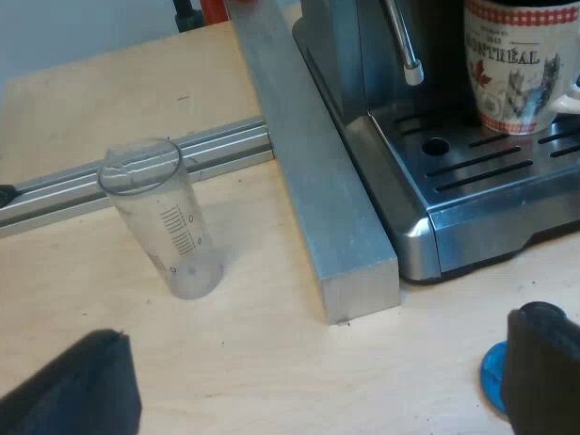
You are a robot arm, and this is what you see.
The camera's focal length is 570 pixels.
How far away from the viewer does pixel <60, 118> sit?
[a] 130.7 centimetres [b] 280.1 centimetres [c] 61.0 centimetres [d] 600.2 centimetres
c
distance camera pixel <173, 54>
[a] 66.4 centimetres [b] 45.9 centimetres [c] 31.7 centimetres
a
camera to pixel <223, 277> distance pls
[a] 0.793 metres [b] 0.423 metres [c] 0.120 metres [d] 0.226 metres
b
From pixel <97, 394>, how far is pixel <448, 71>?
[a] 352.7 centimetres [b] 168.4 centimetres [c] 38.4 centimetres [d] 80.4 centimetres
c
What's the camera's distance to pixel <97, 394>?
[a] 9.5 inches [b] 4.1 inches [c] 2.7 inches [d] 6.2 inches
b
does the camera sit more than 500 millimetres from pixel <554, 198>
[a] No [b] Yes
a
